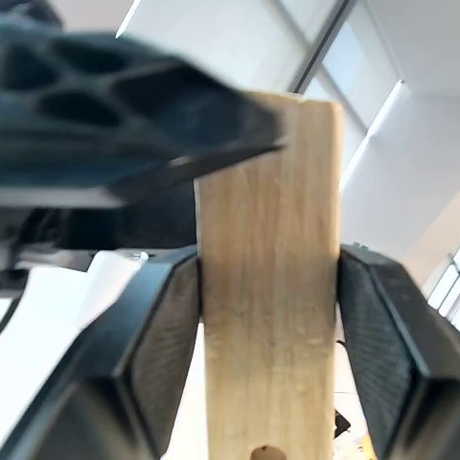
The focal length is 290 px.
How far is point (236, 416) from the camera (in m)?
0.092
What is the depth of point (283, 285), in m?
0.087
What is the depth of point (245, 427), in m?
0.092
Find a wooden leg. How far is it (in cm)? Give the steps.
Pixel: (268, 211)
Edges: (203, 276), (335, 279)
Apparent size = √((335 - 203)² + (279 - 276)²) = 132 px
Physical size ≈ 4.0 cm
Distance from the camera = focal length × physical size / apparent size = 290 × 4.0 / 132 = 8.8 cm
